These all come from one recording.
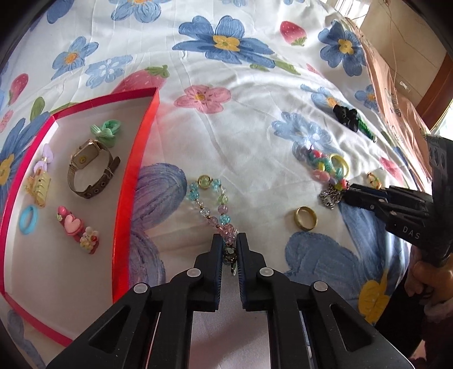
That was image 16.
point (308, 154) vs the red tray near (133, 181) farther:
point (308, 154)
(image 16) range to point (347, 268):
119 millimeters
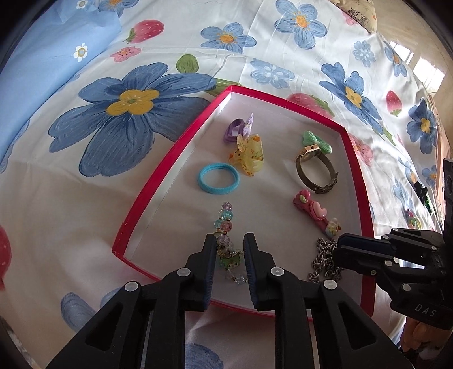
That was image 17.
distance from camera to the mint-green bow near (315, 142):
208 millimeters
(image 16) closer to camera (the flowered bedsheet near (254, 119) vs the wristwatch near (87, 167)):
the wristwatch
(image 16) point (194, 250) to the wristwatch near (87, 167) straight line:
151 millimeters
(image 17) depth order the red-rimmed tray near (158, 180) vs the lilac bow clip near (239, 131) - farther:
the lilac bow clip
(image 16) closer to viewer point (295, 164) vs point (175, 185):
point (175, 185)
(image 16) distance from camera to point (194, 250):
120 millimeters
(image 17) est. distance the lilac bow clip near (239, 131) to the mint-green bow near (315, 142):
107 millimeters
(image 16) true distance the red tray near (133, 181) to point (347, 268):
202 millimeters
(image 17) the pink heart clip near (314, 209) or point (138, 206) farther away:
the pink heart clip near (314, 209)
